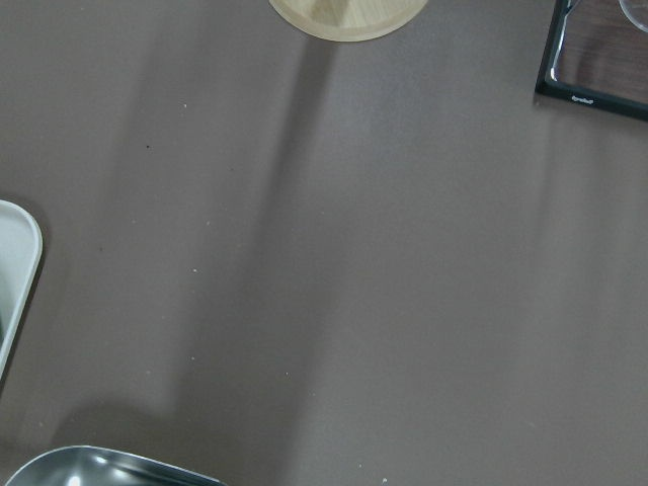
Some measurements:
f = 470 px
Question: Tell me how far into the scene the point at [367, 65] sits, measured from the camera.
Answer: 36.8 centimetres

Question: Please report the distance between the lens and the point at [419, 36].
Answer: 37.0 centimetres

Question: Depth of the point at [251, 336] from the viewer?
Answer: 34.3 centimetres

